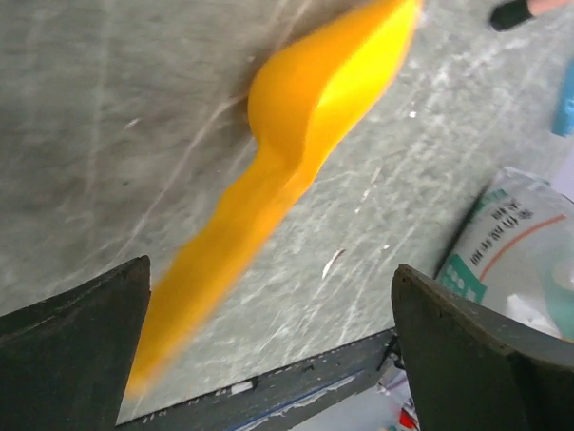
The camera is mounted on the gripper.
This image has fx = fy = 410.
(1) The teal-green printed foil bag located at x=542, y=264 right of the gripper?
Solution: Yes
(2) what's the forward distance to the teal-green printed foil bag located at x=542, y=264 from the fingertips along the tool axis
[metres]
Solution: 0.149
